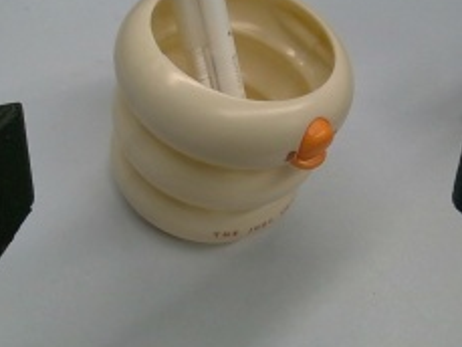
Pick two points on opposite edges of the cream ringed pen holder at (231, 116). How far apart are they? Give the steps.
Physical size: about 9.8 cm
Edge pixels: (113, 106), (345, 115)
Size in pixels = sqrt((345 - 113)^2 + (115 - 106)^2) = 232 px
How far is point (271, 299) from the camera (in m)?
0.210
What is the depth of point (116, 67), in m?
0.175
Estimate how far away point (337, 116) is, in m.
0.171
